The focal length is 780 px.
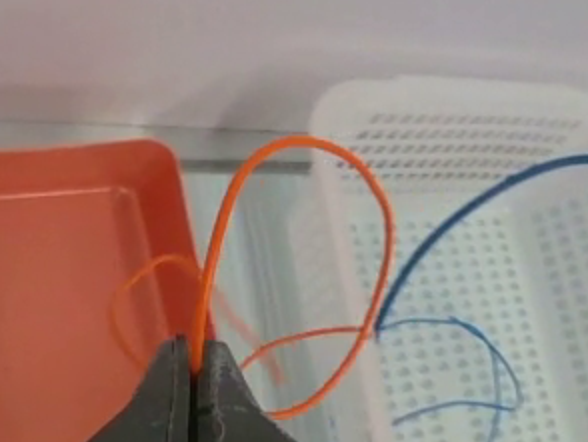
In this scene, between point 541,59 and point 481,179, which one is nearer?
point 541,59

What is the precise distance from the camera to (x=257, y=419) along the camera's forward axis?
10.1cm

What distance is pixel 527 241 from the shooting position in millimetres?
575

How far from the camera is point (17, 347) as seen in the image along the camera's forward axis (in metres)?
0.382

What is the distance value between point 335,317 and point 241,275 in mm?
93

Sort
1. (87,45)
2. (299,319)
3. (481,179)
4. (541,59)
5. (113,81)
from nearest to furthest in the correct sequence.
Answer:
1. (87,45)
2. (113,81)
3. (299,319)
4. (541,59)
5. (481,179)

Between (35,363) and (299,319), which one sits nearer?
(35,363)

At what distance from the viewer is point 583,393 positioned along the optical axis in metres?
0.543

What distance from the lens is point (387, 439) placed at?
1.157 ft

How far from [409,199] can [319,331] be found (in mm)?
145

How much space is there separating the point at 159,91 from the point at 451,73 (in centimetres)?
17.9

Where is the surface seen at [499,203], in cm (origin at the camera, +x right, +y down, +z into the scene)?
(14.3, -1.2, 57.4)

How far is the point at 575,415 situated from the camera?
542mm

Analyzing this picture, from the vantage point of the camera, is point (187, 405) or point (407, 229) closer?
point (187, 405)

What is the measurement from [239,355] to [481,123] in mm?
197

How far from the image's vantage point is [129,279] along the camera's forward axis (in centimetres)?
42.3

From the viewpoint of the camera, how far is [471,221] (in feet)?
1.846

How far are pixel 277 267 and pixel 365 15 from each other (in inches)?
6.14

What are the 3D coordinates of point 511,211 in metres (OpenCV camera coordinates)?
(0.152, -0.006, 0.578)

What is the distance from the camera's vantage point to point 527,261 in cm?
57.3

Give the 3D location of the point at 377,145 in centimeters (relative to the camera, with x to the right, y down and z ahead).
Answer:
(4.6, -4.3, 46.2)

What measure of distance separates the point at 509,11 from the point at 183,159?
20.0 centimetres

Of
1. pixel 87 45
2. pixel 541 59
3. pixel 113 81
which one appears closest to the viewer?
pixel 87 45
